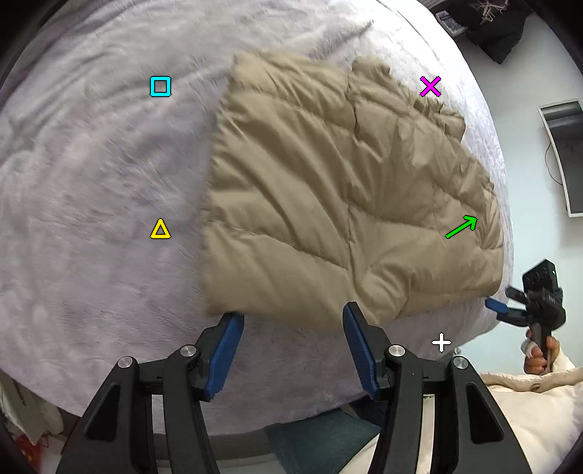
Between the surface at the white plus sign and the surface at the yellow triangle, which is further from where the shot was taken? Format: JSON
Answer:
{"result": "surface at the white plus sign"}
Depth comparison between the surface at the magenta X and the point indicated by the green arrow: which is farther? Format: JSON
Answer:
{"result": "surface at the magenta X"}
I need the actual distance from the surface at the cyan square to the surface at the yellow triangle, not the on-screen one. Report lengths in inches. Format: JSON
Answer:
{"result_in": 6.8}
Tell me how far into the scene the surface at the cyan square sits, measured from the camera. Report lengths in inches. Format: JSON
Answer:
{"result_in": 6.9}
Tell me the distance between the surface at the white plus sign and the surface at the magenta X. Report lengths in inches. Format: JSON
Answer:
{"result_in": 22.9}
